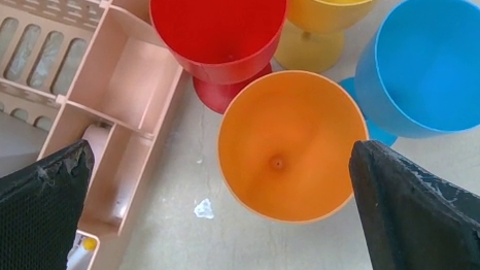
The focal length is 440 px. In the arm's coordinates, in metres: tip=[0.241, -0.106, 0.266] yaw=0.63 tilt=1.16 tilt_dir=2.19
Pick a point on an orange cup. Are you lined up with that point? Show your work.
Orange cup: at (286, 184)
Where the gripper would land if lowered straight down: (235, 179)
Gap right in the image ≈ 0.035 m
Gap up in the image ≈ 0.004 m
Image right, in the arm's axes = (cos(yaw), sin(yaw)) = (cos(0.63), sin(0.63)) = (0.808, 0.589)
Image up, in the arm's axes = (-sin(yaw), cos(yaw)) = (-0.589, 0.808)
Move = gap right × image right + gap up × image up = 0.035 × (0.808, 0.589) + 0.004 × (-0.589, 0.808) = (0.026, 0.024) m
Target = tip + move = (0.241, -0.106) + (0.026, 0.024) = (0.267, -0.082) m
Length of the move = √(0.026² + 0.024²) = 0.035 m
Lined up (within 0.02 m)? 0.035 ≥ 0.02, so no
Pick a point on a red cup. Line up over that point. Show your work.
Red cup: at (218, 9)
Where the gripper would land if lowered straight down: (235, 179)
Gap right in the image ≈ -0.016 m
Gap up in the image ≈ 0.128 m
Image right, in the arm's axes = (cos(yaw), sin(yaw)) = (cos(0.63), sin(0.63)) = (0.808, 0.589)
Image up, in the arm's axes = (-sin(yaw), cos(yaw)) = (-0.589, 0.808)
Move = gap right × image right + gap up × image up = -0.016 × (0.808, 0.589) + 0.128 × (-0.589, 0.808) = (-0.088, 0.094) m
Target = tip + move = (0.241, -0.106) + (-0.088, 0.094) = (0.153, -0.012) m
Length of the move = √((-0.088)² + 0.094²) = 0.129 m
Lined up before the move (within 0.02 m)? 0.129 ≥ 0.02, so no
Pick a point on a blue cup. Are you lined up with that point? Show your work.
Blue cup: at (439, 66)
Where the gripper would land if lowered straight down: (235, 179)
Gap right in the image ≈ 0.144 m
Gap up in the image ≈ 0.084 m
Image right, in the arm's axes = (cos(yaw), sin(yaw)) = (cos(0.63), sin(0.63)) = (0.808, 0.589)
Image up, in the arm's axes = (-sin(yaw), cos(yaw)) = (-0.589, 0.808)
Move = gap right × image right + gap up × image up = 0.144 × (0.808, 0.589) + 0.084 × (-0.589, 0.808) = (0.067, 0.153) m
Target = tip + move = (0.241, -0.106) + (0.067, 0.153) = (0.308, 0.047) m
Length of the move = √(0.067² + 0.153²) = 0.167 m
Lined up (within 0.02 m)? 0.167 ≥ 0.02, so no
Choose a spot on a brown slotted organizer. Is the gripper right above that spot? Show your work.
Brown slotted organizer: at (26, 30)
Where the gripper would land if lowered straight down: (235, 179)
Gap right in the image ≈ -0.208 m
Gap up in the image ≈ 0.155 m
Image right, in the arm's axes = (cos(yaw), sin(yaw)) = (cos(0.63), sin(0.63)) = (0.808, 0.589)
Image up, in the arm's axes = (-sin(yaw), cos(yaw)) = (-0.589, 0.808)
Move = gap right × image right + gap up × image up = -0.208 × (0.808, 0.589) + 0.155 × (-0.589, 0.808) = (-0.259, 0.003) m
Target = tip + move = (0.241, -0.106) + (-0.259, 0.003) = (-0.018, -0.103) m
Length of the move = √((-0.259)² + 0.003²) = 0.259 m
Lined up (within 0.02 m)? 0.259 ≥ 0.02, so no
